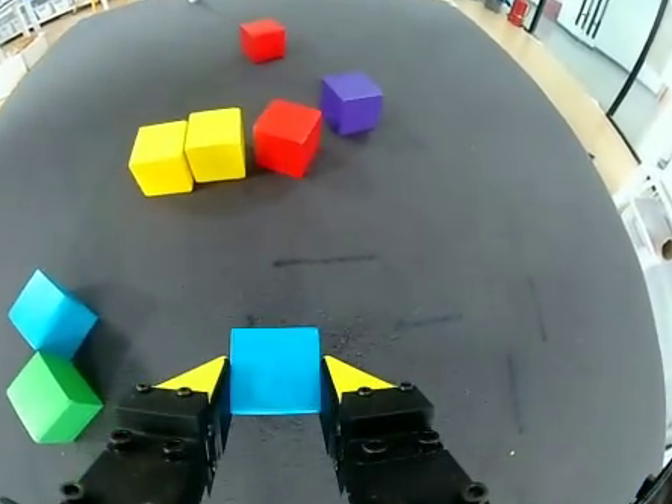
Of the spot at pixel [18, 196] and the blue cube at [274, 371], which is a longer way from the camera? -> the spot at pixel [18, 196]
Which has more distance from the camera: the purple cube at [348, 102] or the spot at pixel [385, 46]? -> the spot at pixel [385, 46]
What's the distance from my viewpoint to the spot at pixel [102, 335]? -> 12.2 centimetres
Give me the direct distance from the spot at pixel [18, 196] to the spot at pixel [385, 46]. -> 36.4 centimetres
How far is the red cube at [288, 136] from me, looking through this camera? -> 15.8 centimetres
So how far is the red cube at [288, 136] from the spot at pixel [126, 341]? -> 13.2 centimetres
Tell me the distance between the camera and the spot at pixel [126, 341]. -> 12.4 centimetres
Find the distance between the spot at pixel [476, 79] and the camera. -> 27.9 centimetres
